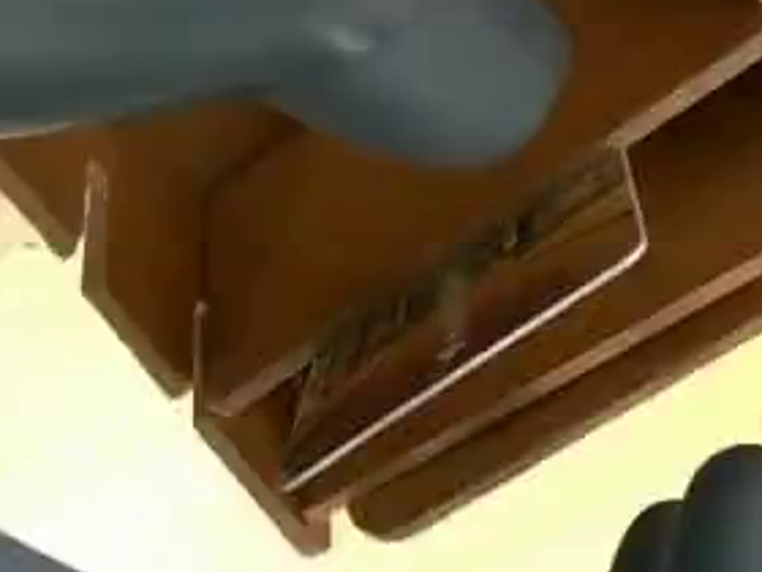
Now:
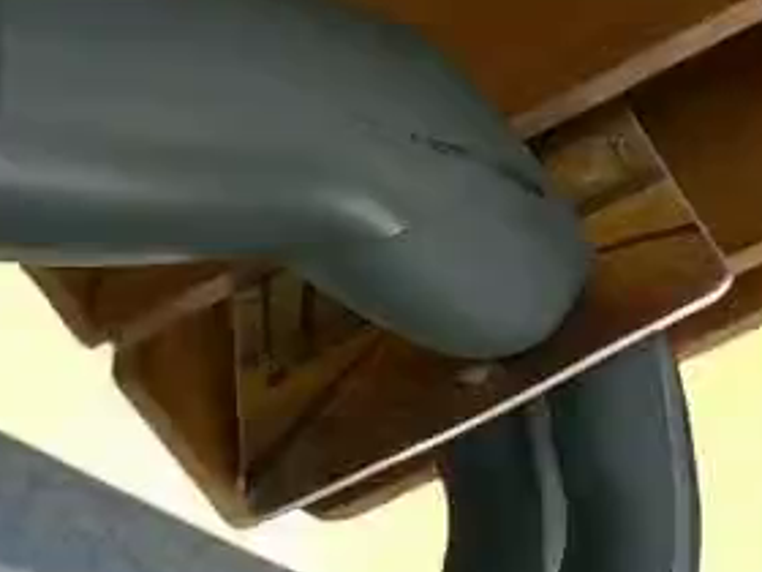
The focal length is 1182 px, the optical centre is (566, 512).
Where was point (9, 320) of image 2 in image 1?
out of view
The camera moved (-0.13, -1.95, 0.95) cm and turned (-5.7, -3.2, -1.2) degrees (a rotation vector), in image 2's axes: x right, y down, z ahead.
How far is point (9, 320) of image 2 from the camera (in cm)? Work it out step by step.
Same point in image 1: out of view, so can't triangulate
Depth ≈ 30.9 cm
